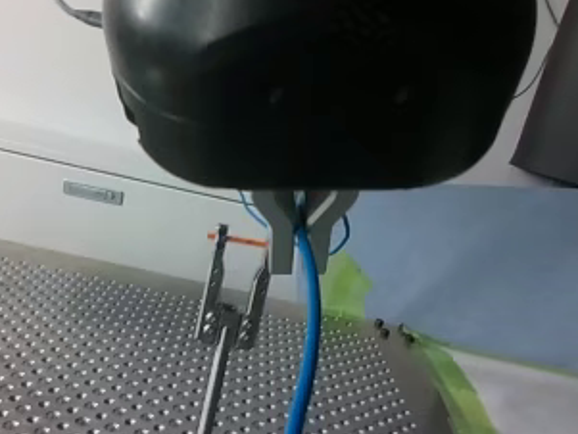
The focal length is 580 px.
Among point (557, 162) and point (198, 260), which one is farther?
point (557, 162)

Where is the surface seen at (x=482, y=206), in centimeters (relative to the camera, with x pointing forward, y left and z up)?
(113.1, -36.5, 1.9)

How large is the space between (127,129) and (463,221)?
30.74 inches

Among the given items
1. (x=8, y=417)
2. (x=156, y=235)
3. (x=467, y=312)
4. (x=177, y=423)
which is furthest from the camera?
(x=156, y=235)

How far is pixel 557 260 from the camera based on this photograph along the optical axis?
1.013 metres

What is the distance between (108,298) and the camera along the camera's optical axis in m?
0.592

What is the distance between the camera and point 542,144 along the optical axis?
1287 millimetres

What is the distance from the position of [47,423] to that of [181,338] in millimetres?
184

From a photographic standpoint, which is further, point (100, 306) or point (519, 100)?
point (519, 100)

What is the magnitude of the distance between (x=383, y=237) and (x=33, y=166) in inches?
26.89

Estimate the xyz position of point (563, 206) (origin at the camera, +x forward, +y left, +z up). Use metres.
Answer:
(1.133, -0.512, 0.019)

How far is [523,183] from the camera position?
4.479 feet

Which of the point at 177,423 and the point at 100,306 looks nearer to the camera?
the point at 177,423

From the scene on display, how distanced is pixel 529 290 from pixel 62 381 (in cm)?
76.9

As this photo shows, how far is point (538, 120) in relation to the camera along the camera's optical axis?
4.287ft

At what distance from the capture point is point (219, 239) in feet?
0.958

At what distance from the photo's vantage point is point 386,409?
1.655 feet

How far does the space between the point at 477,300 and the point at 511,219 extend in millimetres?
233

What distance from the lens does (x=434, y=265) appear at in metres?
1.001

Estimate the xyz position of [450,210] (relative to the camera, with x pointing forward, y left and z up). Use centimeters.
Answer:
(111.8, -30.1, 1.2)

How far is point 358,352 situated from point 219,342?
339mm

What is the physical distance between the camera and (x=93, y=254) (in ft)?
3.769

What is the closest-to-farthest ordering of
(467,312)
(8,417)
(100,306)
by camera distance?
(8,417) < (100,306) < (467,312)
